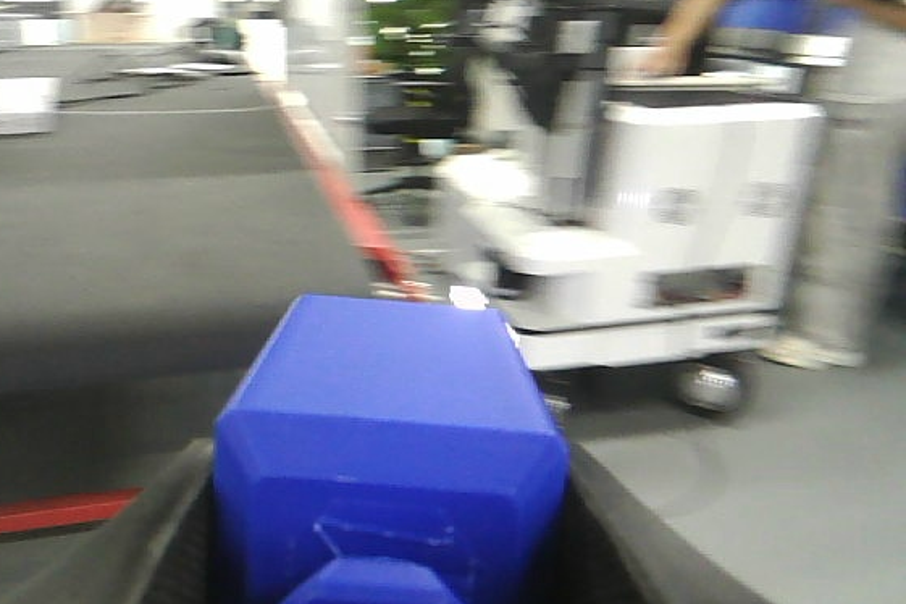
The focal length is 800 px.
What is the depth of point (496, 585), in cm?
9.6
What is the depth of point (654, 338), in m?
2.068
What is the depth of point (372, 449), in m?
0.095
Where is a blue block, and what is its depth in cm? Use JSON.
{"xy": [381, 406], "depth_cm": 10.2}
